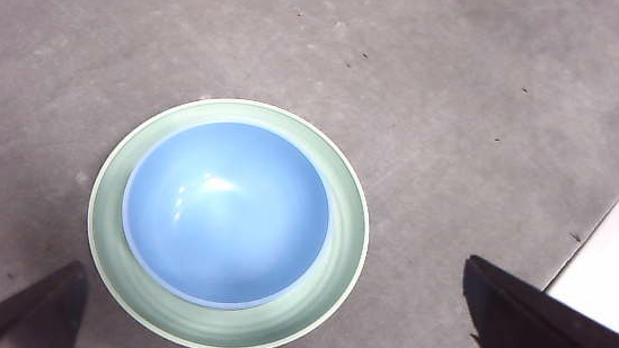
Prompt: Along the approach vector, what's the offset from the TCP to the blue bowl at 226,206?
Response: 246 millimetres.

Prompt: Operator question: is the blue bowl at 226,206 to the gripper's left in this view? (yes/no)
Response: Yes.

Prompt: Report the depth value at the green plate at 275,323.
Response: 352 millimetres.

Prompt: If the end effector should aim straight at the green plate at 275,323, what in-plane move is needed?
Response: Left by 3 millimetres, down by 164 millimetres.

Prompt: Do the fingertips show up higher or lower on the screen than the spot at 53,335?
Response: Higher.

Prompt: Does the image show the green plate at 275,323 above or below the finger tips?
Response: Below.

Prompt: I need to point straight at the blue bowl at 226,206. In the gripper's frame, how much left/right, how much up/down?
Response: Left by 41 millimetres, down by 106 millimetres.

